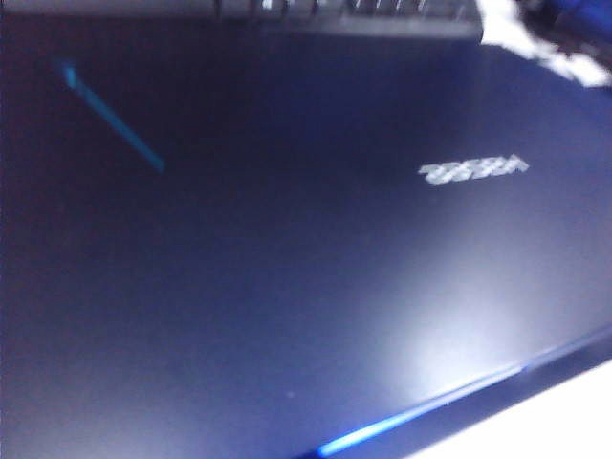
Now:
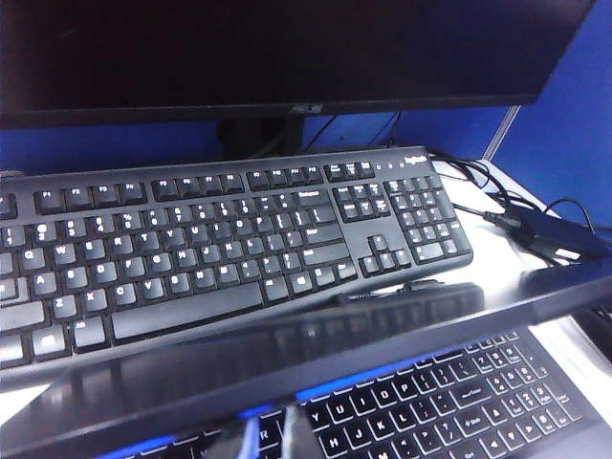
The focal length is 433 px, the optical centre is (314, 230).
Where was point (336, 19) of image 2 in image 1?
out of view
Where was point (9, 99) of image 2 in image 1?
out of view
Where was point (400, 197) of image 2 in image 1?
out of view
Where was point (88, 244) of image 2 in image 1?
out of view
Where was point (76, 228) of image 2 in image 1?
out of view
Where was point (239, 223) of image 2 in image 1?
out of view
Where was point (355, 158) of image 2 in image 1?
out of view
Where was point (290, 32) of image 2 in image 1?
out of view
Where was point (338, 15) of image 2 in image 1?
out of view
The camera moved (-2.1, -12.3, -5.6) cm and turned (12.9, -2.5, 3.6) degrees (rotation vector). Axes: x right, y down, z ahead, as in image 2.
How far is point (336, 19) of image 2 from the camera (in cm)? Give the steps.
Match in image 1: out of view, so can't triangulate
Depth ~ 31.3 cm
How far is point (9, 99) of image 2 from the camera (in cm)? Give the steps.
Match in image 1: out of view, so can't triangulate
Depth ~ 25.5 cm
